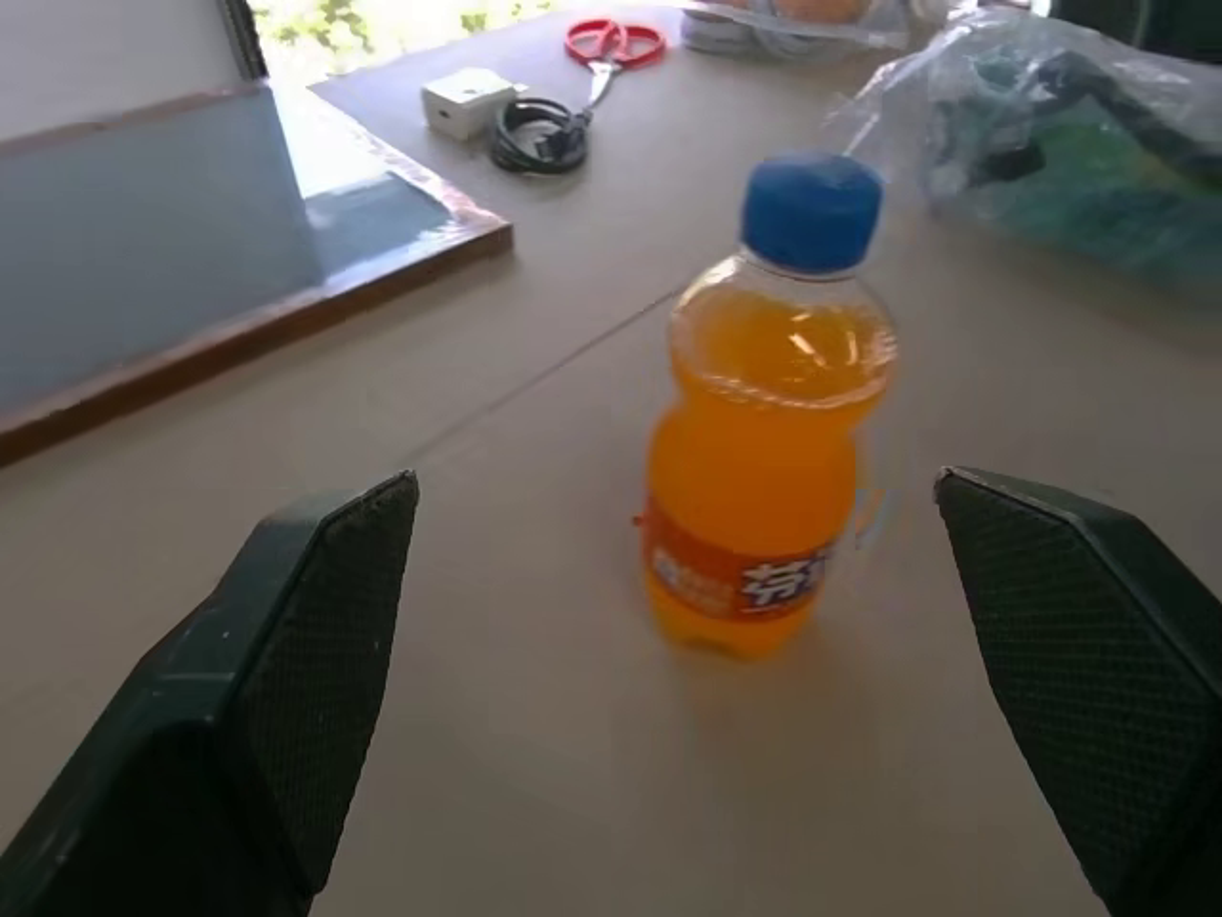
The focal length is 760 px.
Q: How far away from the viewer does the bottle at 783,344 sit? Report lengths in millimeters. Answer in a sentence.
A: Along the camera's viewing axis, the bottle at 783,344 is 169 mm out.
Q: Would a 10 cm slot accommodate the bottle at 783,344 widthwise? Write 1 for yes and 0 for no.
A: 1
